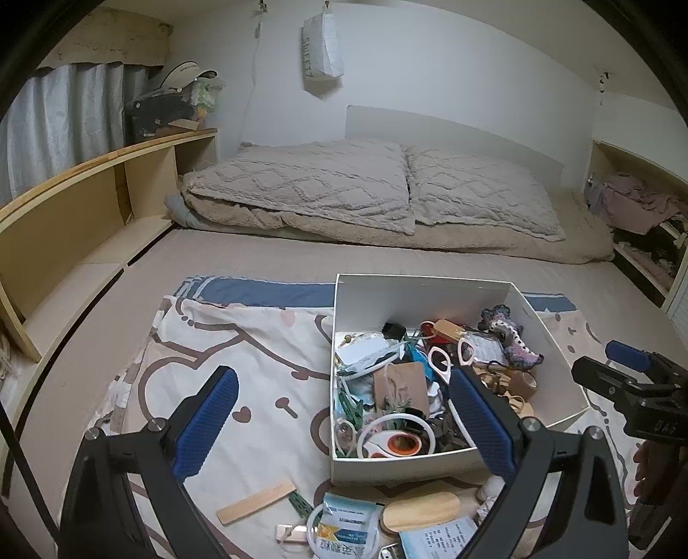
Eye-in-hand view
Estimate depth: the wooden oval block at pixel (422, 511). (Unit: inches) 7.7 inches.
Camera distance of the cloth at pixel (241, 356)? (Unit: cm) 37.4 centimeters.
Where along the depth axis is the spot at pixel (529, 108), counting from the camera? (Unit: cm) 76.3 centimeters.
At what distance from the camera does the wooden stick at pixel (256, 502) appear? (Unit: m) 0.205 meters.
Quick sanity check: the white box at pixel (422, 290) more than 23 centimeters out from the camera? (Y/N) Y.
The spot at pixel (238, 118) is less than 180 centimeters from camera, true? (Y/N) Y.
